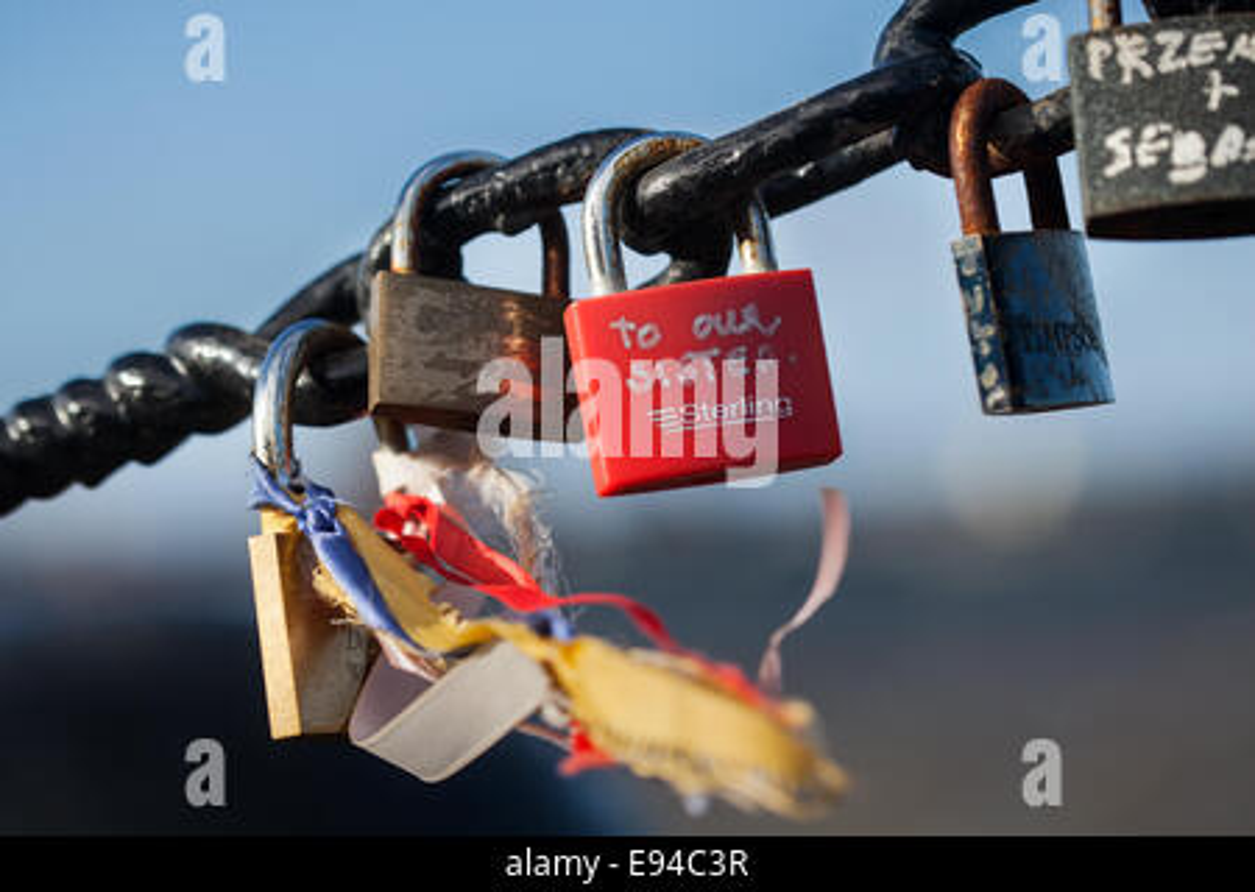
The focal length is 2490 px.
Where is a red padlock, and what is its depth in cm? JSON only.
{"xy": [695, 358], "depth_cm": 39.6}
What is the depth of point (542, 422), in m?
0.43
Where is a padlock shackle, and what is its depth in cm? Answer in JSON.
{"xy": [617, 190], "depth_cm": 40.3}
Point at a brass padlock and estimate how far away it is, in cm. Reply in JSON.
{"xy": [288, 575], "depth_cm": 43.3}
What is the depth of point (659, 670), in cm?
31.2
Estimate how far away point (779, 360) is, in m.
0.40
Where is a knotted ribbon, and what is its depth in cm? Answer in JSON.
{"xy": [327, 544], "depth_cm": 41.4}
